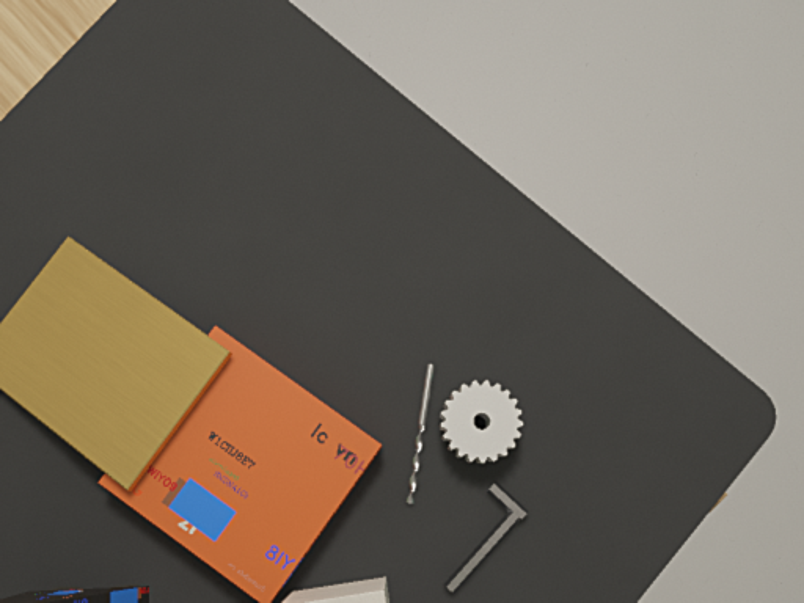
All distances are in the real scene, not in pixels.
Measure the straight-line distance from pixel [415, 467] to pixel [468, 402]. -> ~4 centimetres.
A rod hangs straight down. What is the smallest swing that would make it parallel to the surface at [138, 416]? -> ~77 degrees.
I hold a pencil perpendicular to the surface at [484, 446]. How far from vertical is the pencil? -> ~0 degrees.
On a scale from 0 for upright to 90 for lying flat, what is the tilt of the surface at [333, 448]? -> ~90 degrees.
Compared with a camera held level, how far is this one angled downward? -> ~80 degrees.
